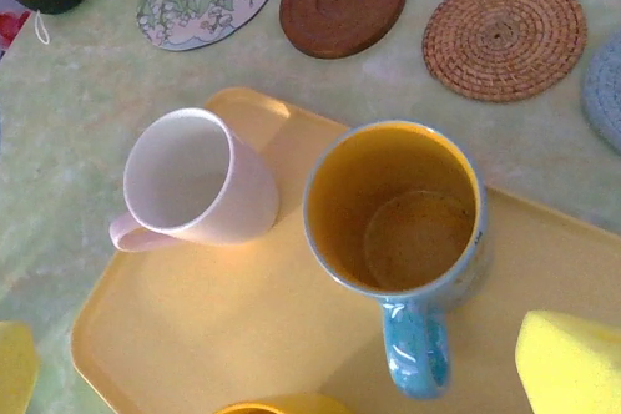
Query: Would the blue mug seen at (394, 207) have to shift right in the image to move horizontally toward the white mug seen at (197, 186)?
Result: No
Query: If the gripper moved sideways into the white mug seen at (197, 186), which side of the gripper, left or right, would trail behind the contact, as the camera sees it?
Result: Right
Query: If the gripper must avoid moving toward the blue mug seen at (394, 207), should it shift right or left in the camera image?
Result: Left
